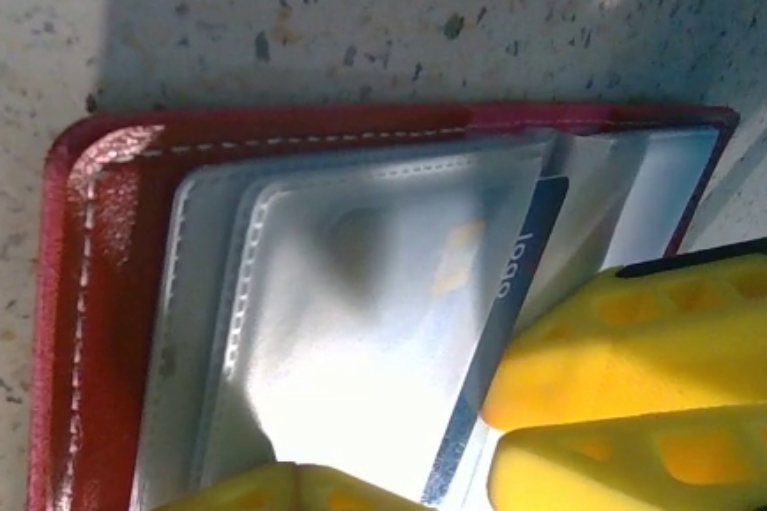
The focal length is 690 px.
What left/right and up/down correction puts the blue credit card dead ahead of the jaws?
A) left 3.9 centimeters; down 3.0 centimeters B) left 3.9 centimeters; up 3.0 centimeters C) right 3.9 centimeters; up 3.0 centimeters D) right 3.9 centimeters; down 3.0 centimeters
C
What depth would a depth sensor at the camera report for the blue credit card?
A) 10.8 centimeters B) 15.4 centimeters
A
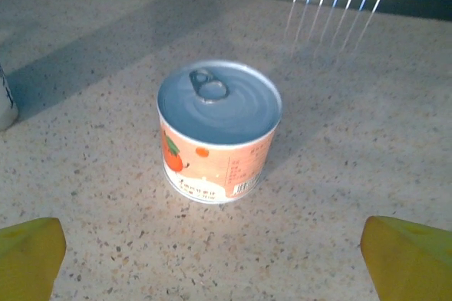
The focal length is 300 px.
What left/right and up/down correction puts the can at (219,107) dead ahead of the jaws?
Right 0.5 centimeters; up 0.2 centimeters
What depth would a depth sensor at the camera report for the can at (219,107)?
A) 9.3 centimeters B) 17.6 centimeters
B
